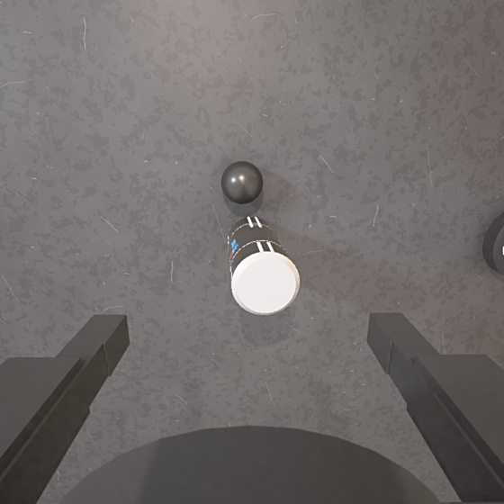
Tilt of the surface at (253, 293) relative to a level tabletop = 0°
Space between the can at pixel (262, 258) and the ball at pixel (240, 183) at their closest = 1.8 cm
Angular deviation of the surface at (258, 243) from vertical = 0°
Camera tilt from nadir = 19°
